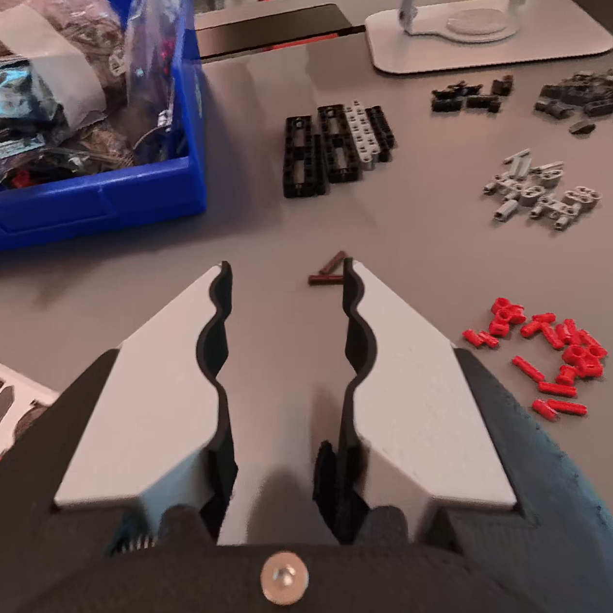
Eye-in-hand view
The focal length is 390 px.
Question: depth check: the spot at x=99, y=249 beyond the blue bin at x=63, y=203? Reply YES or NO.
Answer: YES

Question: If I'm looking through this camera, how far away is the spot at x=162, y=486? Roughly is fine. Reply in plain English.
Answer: The camera is 6 centimeters from the spot at x=162, y=486.

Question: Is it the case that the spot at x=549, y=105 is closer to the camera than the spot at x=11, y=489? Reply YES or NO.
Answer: NO

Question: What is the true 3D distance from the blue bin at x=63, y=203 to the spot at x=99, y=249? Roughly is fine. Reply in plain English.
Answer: I get 4 centimeters.

